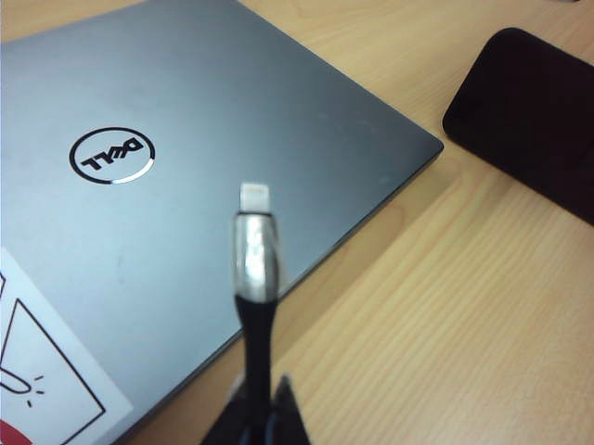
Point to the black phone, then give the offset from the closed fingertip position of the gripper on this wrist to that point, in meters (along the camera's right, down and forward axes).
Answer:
[528, 116], offset (0.147, -0.104, 0.166)

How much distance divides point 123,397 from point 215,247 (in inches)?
2.81

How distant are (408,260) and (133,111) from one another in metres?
0.176

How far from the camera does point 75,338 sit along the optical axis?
0.162m

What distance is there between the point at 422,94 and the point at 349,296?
195 millimetres

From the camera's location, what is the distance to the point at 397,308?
0.215 m

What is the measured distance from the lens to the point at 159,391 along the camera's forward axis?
15.6 cm

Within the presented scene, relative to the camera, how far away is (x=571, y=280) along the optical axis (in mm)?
245

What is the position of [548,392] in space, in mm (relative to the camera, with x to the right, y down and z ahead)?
(117, 81, 202)

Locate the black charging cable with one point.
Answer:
(254, 268)

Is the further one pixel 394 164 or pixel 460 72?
pixel 460 72

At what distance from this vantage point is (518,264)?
24.6cm

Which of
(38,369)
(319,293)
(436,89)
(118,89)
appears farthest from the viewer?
(436,89)

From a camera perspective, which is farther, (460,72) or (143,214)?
(460,72)

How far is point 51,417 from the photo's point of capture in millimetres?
145

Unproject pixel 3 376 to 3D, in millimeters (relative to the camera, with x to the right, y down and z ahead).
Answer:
(-107, 55, 149)

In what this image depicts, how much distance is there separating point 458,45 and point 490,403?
317 millimetres

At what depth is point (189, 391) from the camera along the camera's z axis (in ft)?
0.575

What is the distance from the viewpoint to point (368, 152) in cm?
25.4
